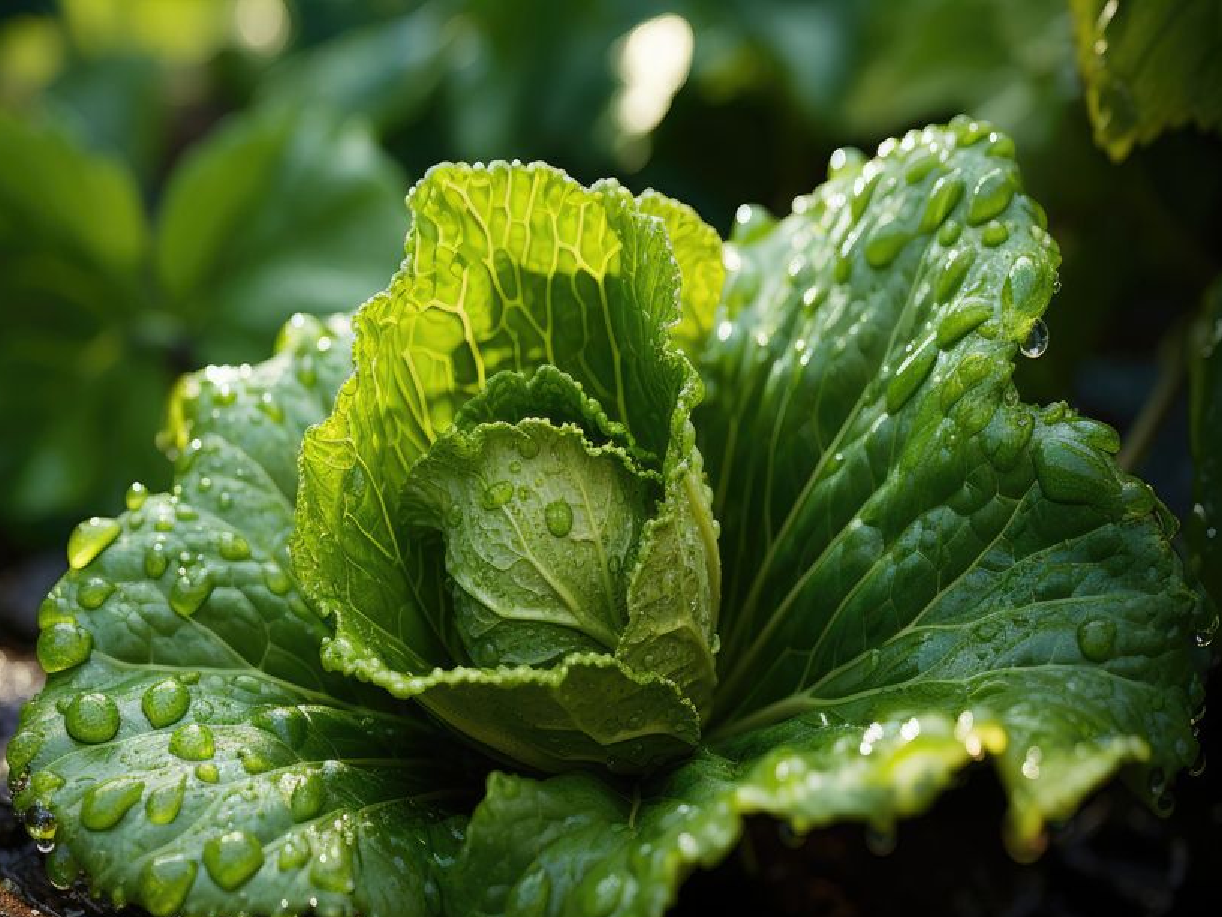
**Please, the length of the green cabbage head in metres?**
Approx. 0.135 m

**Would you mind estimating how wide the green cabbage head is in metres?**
Approx. 0.089 m

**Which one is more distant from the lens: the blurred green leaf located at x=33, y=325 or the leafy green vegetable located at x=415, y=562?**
The blurred green leaf

